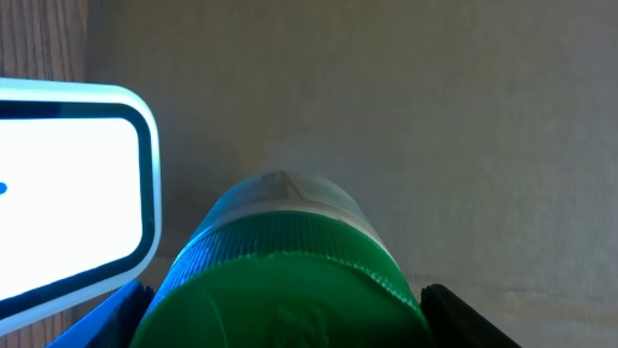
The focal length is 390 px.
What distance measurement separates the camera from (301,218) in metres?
0.091

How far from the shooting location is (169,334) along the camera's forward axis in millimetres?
73

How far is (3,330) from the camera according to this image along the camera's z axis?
0.426 ft

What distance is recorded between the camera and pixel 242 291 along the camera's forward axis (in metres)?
0.074

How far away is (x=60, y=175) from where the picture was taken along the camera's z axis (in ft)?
0.470

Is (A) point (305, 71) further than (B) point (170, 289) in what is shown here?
Yes

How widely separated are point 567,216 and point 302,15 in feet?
0.627

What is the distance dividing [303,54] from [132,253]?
15.1 centimetres

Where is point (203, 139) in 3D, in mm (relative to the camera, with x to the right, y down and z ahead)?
(-69, -23, 254)

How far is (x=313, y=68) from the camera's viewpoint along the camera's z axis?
0.242 meters

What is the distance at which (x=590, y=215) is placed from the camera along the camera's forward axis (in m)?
0.208

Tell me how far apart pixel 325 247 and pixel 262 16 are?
213 millimetres

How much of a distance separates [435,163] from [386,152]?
2.8 cm

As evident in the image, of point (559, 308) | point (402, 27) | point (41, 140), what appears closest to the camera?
point (41, 140)

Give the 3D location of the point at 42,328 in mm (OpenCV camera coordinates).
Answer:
(-153, 88, 221)

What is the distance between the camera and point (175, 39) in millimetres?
263

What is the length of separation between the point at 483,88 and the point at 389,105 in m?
0.053

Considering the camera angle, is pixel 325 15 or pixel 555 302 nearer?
pixel 555 302

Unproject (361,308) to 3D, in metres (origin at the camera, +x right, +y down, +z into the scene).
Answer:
(0.010, 0.026, 0.077)

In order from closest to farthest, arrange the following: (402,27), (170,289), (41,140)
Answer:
1. (170,289)
2. (41,140)
3. (402,27)

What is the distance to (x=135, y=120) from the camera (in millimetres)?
170

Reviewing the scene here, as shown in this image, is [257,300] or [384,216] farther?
[384,216]

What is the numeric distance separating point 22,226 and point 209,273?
100 millimetres
